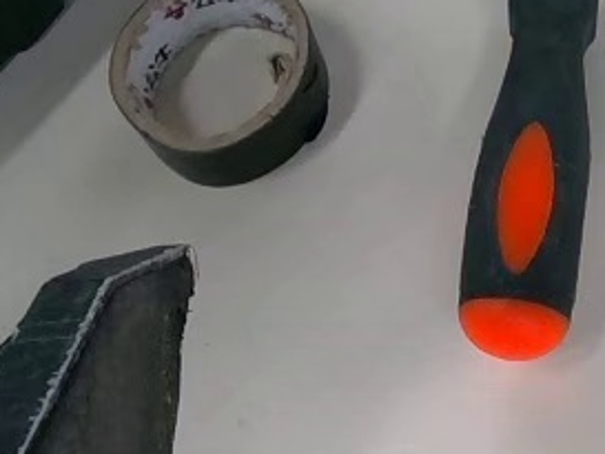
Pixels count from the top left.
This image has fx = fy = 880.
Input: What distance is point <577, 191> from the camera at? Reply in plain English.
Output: The camera sees point <577, 191> at a depth of 19.1 centimetres.
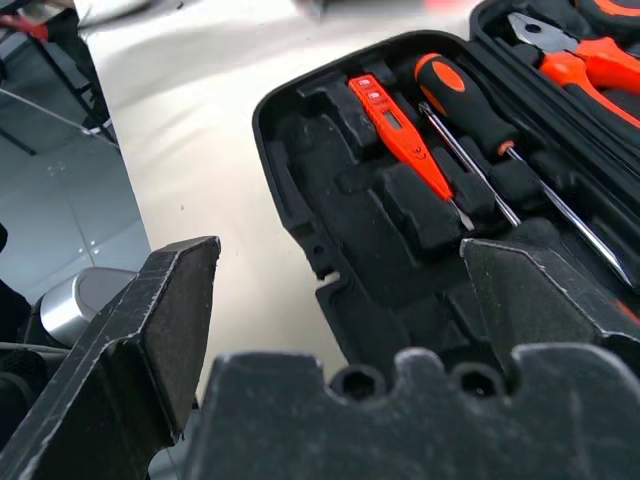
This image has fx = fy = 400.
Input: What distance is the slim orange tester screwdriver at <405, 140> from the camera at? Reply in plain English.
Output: The camera sees the slim orange tester screwdriver at <405, 140> at a depth of 21.6 centimetres.
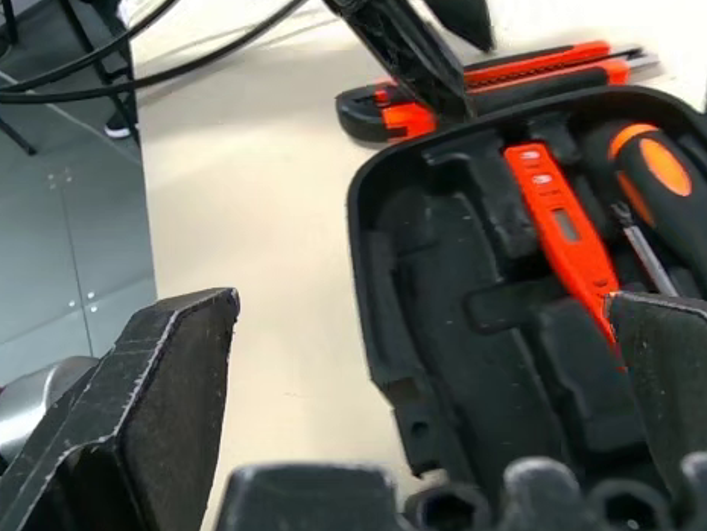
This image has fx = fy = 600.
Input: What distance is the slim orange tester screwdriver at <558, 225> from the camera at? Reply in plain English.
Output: The camera sees the slim orange tester screwdriver at <558, 225> at a depth of 21.6 centimetres.
